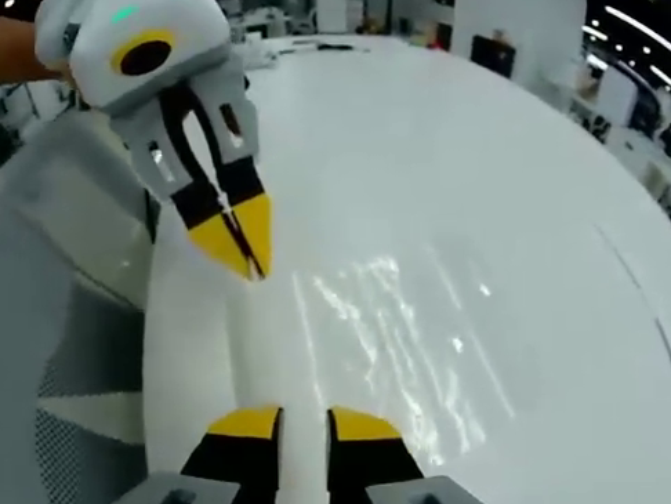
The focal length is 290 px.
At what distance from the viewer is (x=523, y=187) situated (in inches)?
15.49

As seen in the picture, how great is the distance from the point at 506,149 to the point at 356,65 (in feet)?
1.94

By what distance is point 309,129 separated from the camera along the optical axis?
1.434ft

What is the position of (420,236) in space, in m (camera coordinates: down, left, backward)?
(-0.016, -0.087, -0.290)

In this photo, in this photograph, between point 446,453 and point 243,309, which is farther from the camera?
point 243,309

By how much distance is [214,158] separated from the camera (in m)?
0.15

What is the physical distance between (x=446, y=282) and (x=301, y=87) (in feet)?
1.84

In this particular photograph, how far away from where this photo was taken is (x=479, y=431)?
0.17 metres

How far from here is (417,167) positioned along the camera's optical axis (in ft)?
1.25

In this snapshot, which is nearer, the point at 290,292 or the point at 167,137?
the point at 167,137

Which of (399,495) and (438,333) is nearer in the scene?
(399,495)

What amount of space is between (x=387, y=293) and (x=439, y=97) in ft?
2.13

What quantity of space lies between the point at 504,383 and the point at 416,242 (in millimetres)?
158

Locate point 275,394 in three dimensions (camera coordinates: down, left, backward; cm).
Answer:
(9.6, 3.9, -17.8)

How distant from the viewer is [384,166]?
0.38 meters

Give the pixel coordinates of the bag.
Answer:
[314,327]

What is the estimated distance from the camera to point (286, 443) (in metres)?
0.15

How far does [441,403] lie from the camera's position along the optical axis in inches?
7.09
